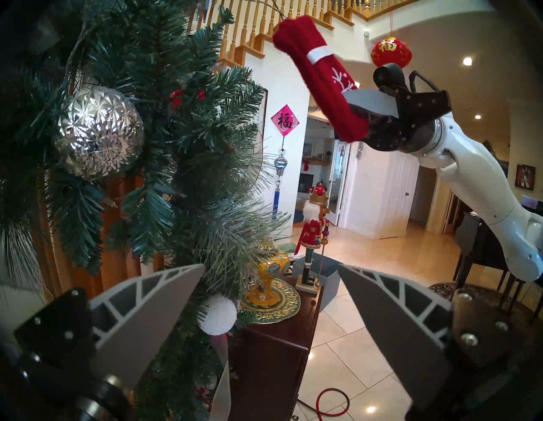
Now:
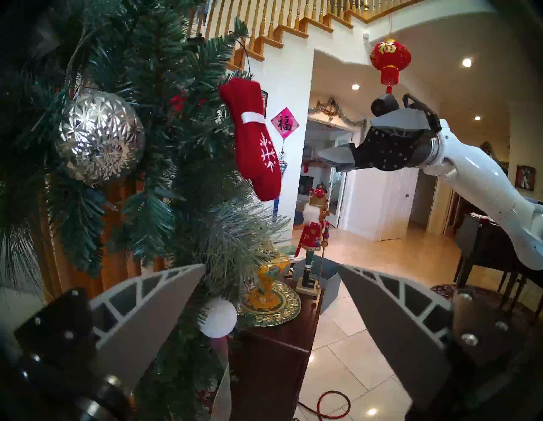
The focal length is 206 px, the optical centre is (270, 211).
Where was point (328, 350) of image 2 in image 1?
[328, 348]
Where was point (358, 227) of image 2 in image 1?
[358, 225]
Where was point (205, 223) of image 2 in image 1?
[205, 219]
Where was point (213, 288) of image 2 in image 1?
[213, 285]
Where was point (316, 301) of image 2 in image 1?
[315, 299]
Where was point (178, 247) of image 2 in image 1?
[178, 244]
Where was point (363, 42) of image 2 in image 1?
[364, 40]
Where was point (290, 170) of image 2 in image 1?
[290, 168]
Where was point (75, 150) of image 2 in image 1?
[74, 145]
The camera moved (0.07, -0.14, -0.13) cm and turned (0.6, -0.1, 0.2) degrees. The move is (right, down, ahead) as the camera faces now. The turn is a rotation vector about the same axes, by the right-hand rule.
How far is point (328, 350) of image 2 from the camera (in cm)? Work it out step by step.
In image 1: (328, 348)
Lens distortion: too large to triangulate
Estimated depth ≈ 125.7 cm
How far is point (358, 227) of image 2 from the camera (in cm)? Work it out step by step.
In image 1: (358, 225)
Lens distortion: small
Corrected for the turn = (358, 225) rotated by (-0.6, 0.1, -0.2) degrees = (359, 227)
Parallax in x = 359 − 358 = 1 px, too small to triangulate
Estimated depth ≈ 387.6 cm
